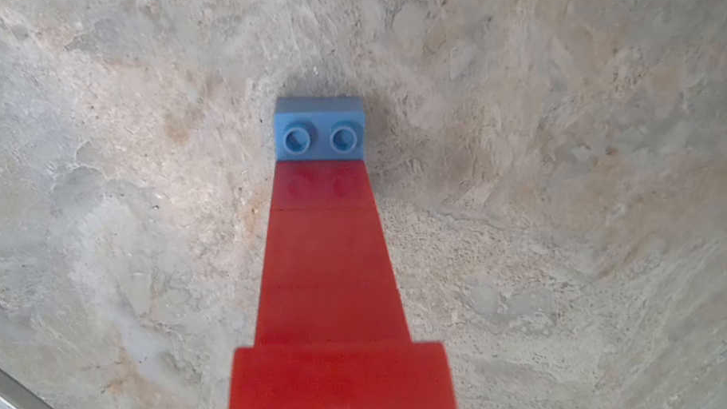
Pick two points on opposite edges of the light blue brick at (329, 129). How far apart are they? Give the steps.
Real size ≈ 3.0 cm
Edge pixels: (274, 129), (364, 129)
Apparent size = 364 - 274 = 90 px
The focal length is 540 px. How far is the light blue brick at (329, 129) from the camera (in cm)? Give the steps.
Distance from the camera = focal length · real size / apparent size = 540 · 3.0 / 90 = 18.0 cm
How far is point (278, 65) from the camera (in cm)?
18.7
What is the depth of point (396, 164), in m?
0.206
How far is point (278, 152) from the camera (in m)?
0.184
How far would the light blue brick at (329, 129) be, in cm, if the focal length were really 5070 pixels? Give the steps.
Distance from the camera = focal length · real size / apparent size = 5070 · 3.0 / 90 = 169.0 cm
